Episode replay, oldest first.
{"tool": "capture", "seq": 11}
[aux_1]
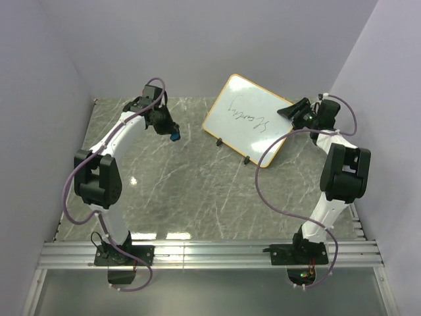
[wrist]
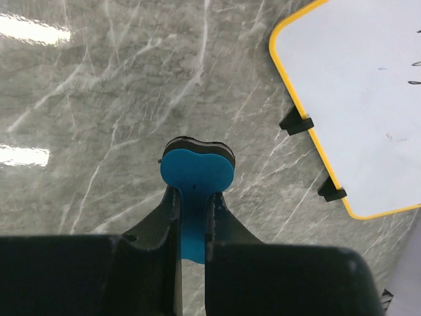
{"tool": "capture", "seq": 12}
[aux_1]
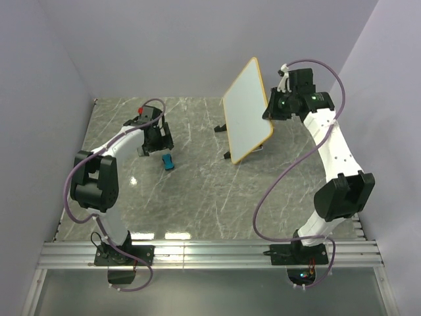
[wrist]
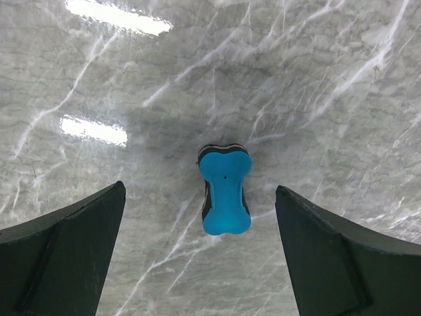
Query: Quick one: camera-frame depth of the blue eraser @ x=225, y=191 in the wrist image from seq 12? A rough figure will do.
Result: 20 cm.
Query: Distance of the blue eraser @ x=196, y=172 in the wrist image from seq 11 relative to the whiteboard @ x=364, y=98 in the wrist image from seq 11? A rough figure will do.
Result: It comes to 26 cm.
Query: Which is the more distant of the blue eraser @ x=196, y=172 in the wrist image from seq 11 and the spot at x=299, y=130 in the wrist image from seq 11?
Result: Looks like the spot at x=299, y=130 in the wrist image from seq 11.
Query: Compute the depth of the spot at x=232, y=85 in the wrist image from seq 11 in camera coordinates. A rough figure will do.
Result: 29 cm.
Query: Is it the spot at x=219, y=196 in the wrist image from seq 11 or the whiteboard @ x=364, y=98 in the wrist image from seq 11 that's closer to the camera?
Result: The spot at x=219, y=196 in the wrist image from seq 11, I think.
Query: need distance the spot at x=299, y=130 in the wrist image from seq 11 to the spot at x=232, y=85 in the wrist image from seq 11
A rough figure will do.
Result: Looks like 10 cm.
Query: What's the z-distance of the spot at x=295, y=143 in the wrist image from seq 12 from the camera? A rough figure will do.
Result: Estimated at 21 cm.
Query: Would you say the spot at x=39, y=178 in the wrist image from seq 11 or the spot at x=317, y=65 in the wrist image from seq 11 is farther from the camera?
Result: The spot at x=317, y=65 in the wrist image from seq 11 is deeper.
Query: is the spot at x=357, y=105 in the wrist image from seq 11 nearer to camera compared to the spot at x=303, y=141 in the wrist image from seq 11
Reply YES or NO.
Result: YES
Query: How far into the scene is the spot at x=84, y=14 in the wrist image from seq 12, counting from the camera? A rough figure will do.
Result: It's about 16 cm away.
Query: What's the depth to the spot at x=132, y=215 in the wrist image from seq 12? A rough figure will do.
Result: That's 22 cm.
